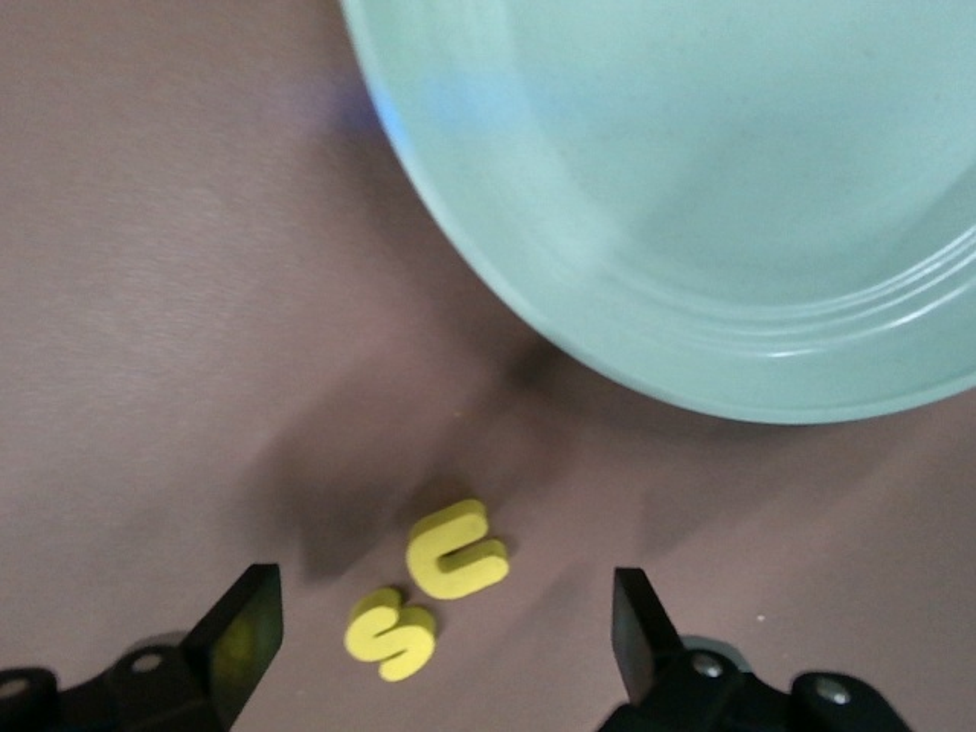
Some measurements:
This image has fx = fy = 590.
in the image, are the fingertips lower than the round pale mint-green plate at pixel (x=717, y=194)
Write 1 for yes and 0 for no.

1

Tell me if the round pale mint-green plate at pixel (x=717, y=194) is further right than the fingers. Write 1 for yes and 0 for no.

1

